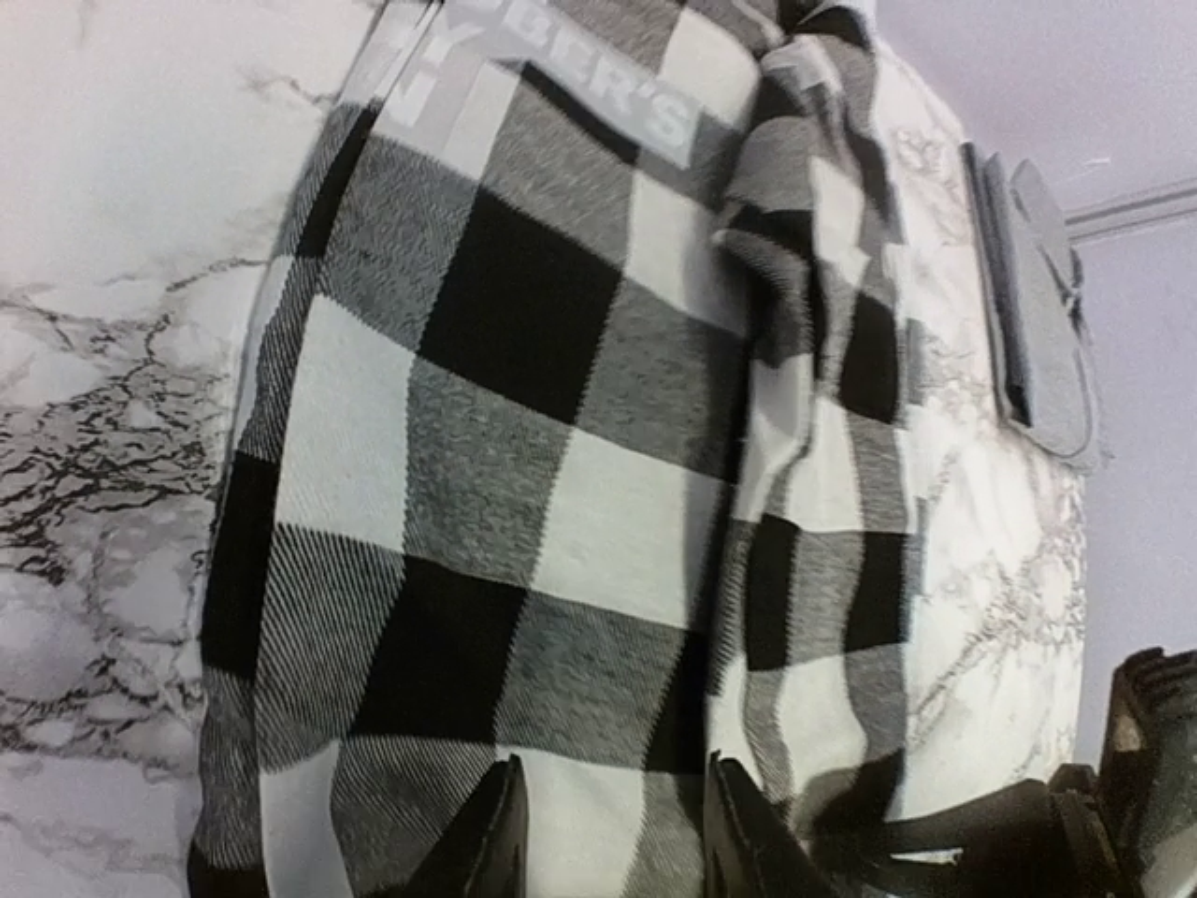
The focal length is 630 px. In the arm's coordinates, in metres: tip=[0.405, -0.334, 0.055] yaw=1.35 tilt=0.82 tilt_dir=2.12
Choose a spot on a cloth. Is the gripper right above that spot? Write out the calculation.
Cloth: pixel (505, 537)
Where the gripper would land: (528, 744)
Offset right in the picture ≈ -0.004 m
Offset up in the picture ≈ 0.041 m
Picture right, in the arm's axes = (cos(yaw), sin(yaw)) = (cos(1.35), sin(1.35)) = (0.219, 0.976)
Picture up, in the arm's axes = (-sin(yaw), cos(yaw)) = (-0.976, 0.219)
Move = offset right · picture right + offset up · picture up = -0.004 · (0.219, 0.976) + 0.041 · (-0.976, 0.219) = (-0.041, 0.005) m
Goal = tip + move = (0.405, -0.334) + (-0.041, 0.005) = (0.364, -0.329) m
Length of the move = √((-0.041)² + 0.005²) = 0.041 m
Lined up (within 0.02 m)? 0.041 ≥ 0.02, so no
